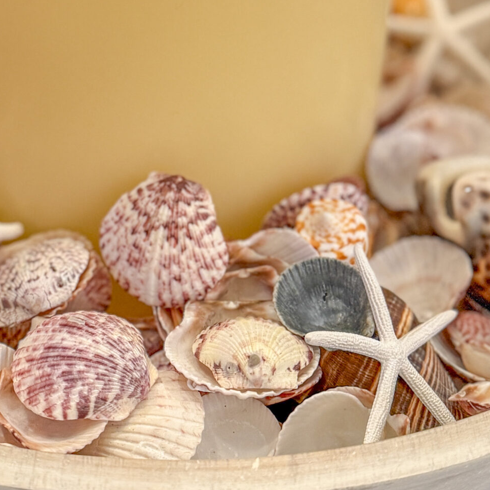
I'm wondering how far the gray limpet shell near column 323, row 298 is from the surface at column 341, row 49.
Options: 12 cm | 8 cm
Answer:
8 cm
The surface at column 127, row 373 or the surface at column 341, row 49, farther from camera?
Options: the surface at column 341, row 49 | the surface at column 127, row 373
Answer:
the surface at column 341, row 49
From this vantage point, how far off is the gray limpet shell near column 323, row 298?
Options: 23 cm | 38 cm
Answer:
38 cm
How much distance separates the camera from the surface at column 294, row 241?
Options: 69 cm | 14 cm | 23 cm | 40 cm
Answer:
40 cm
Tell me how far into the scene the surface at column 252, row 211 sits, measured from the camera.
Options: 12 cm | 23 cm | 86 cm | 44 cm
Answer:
44 cm
